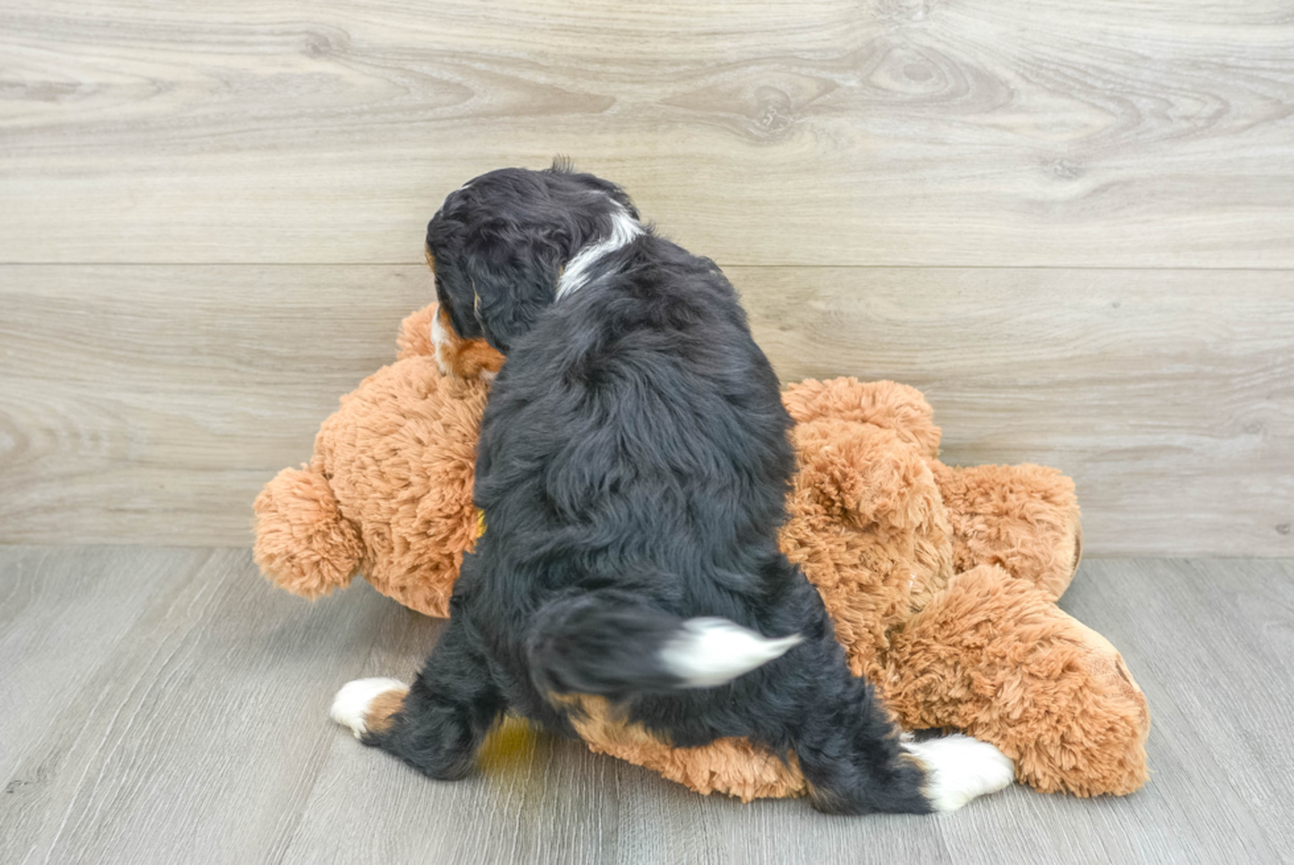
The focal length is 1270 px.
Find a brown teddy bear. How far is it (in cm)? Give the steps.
Position in the image: (851, 536)
Endpoints: (283, 470), (1121, 662)
Apparent span = √((1121 − 283)² + (662 − 470)²) = 860 px
Real span ≈ 42.4 cm
Distance from the camera = focal length × real span / apparent span = 1270 × 42.4 / 860 = 62.6 cm
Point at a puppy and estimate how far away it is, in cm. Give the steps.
Position in the image: (634, 514)
Endpoints: (481, 181), (824, 810)
Apparent span = √((824 − 481)² + (810 − 181)²) = 716 px
Real span ≈ 31.1 cm
Distance from the camera = focal length × real span / apparent span = 1270 × 31.1 / 716 = 55.2 cm
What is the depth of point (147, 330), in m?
0.754
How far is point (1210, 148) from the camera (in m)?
0.696
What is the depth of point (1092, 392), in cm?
74.9
